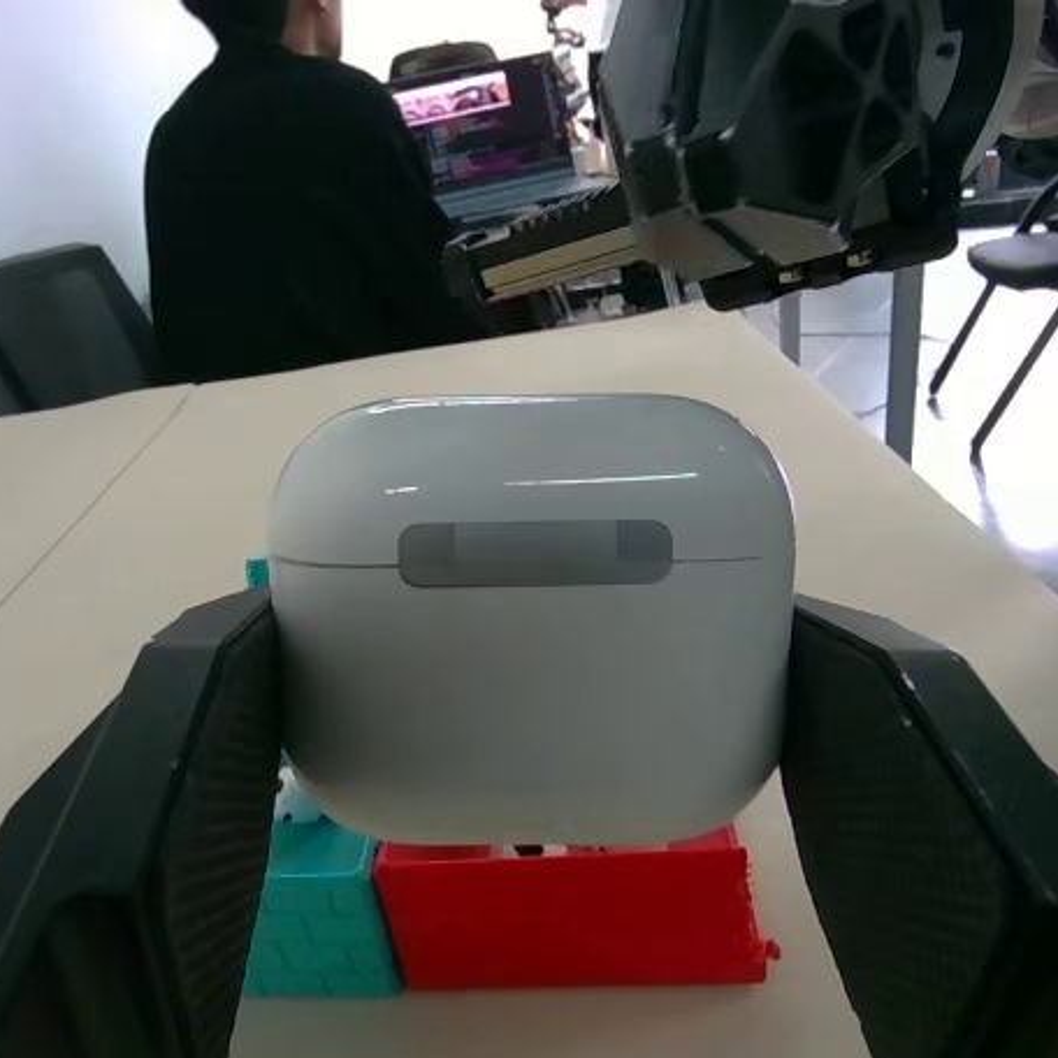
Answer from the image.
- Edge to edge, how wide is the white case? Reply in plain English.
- The white case has a width of 1.9 inches.
